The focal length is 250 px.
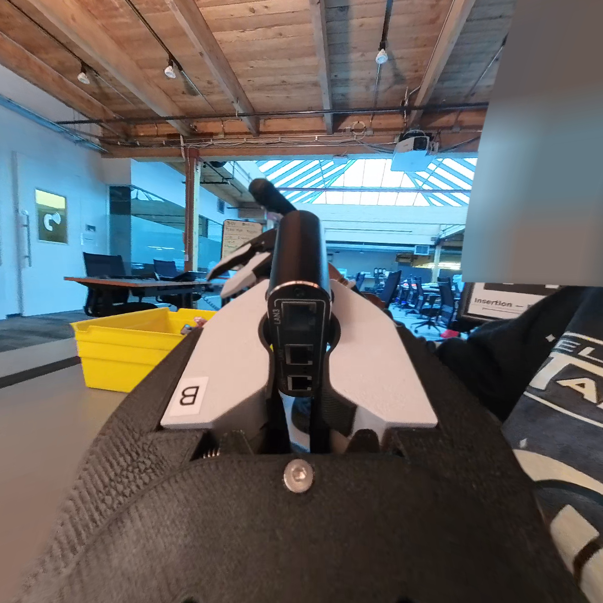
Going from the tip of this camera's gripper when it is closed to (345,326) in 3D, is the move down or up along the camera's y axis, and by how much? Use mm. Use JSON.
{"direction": "down", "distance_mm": 19}

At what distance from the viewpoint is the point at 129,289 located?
232.7 cm

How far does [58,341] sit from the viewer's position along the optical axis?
0.603 m

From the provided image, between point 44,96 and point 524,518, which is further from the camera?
point 44,96

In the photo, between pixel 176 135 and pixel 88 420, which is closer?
pixel 88 420

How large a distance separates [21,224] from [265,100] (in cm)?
405.1

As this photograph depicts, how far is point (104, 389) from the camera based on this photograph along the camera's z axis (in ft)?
1.274

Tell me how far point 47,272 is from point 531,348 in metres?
5.869

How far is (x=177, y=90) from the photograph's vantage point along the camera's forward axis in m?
3.701

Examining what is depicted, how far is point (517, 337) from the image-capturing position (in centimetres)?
28.7

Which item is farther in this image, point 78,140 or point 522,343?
point 78,140

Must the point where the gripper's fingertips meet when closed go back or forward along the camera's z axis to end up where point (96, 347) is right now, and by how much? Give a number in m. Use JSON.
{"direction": "forward", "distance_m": 0.230}

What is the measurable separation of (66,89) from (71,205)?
5.587 feet

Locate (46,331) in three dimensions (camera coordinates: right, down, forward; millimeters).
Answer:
(-3210, 373, 3179)

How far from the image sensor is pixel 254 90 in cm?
357.0

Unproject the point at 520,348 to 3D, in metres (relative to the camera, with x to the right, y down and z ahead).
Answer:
(0.245, 0.053, 0.283)

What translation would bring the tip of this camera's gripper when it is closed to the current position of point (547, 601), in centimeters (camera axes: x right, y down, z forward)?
(3.6, 5.3, -10.7)

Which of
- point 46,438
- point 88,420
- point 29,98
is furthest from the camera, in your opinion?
point 29,98

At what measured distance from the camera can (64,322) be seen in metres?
3.670

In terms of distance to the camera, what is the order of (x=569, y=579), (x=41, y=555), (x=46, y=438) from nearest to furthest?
(x=569, y=579) < (x=41, y=555) < (x=46, y=438)

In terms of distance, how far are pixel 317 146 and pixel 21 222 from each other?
4.617m

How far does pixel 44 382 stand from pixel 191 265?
4737mm

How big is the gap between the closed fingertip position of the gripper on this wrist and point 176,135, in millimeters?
5816

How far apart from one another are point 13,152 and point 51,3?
227.3 centimetres

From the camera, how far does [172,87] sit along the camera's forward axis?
361.8cm

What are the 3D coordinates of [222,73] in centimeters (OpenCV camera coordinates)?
(-94.5, -272.0, 301.6)

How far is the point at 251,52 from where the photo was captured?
2968 millimetres
